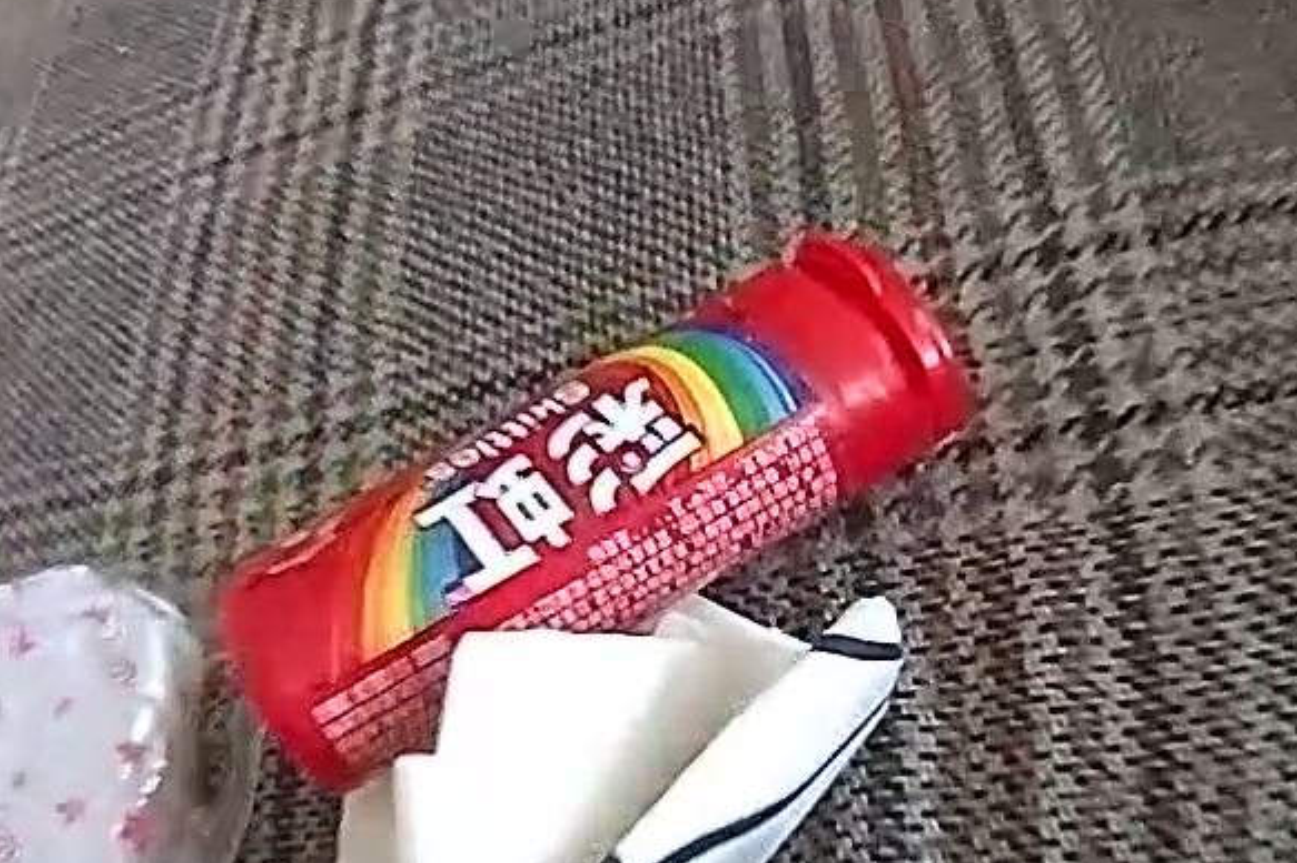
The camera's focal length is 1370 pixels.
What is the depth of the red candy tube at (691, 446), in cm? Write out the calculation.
True span: about 9.1 cm
Edges: (250, 704), (930, 307)
Span in pixels = sqrt((930 - 250)^2 + (704 - 307)^2) = 787 px
Distance from the camera = focal length * true span / span in pixels = 1370 * 9.1 / 787 = 15.8 cm
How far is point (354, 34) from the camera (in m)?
0.274
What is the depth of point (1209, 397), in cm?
16.3
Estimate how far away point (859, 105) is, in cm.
20.7
